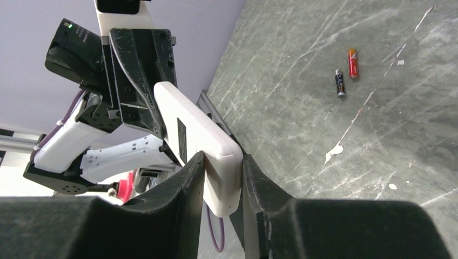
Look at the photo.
[request] Which do the jaws come closer to, the dark label at 182,128 or the reddish-orange battery?
[reply] dark label
